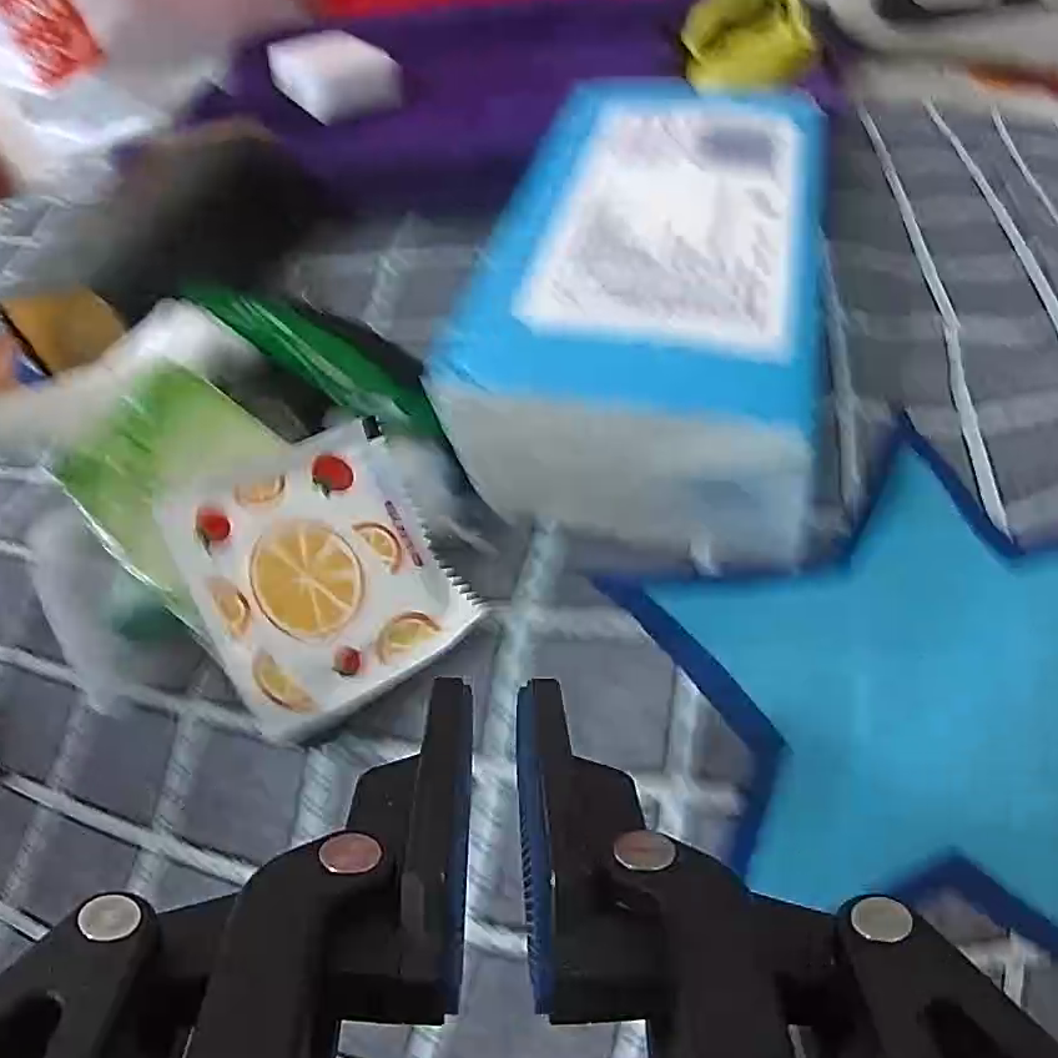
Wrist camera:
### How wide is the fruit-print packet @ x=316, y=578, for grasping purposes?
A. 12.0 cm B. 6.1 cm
B

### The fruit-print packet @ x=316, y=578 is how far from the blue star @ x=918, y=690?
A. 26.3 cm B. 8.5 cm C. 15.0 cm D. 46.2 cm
C

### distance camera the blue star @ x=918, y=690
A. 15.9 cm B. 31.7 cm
A

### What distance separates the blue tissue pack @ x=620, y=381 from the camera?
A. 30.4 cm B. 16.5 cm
B

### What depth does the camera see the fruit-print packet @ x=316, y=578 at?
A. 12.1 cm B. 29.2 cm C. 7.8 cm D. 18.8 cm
D

